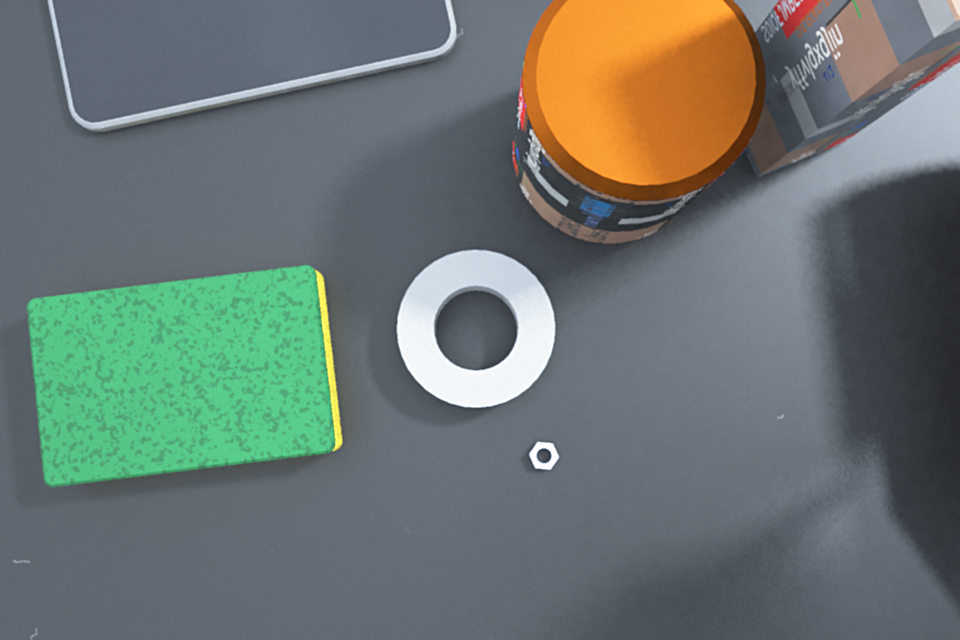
> What is the depth value of the sponge @ (183, 375)?
[A] 1.10 m [B] 0.69 m [C] 0.43 m
C
> Which one is closer to the lens, the can @ (633, 111) or the nut @ (548, 463), in this image?
[A] the can [B] the nut
A
> Would you say the spot at pixel (552, 61) sits under 0.2 m away from the camera?
[A] No [B] Yes
A
> is the camera less than 0.2 m away from the spot at pixel (154, 2)
[A] Yes [B] No
B
> How far is the spot at pixel (42, 439) from where the picture was taken?
[A] 0.96 m [B] 1.43 m [C] 0.43 m [D] 0.64 m
C
> If I'm looking through this camera, how far away is the spot at pixel (283, 405)?
[A] 0.43 m [B] 0.27 m [C] 0.17 m [D] 0.11 m
A
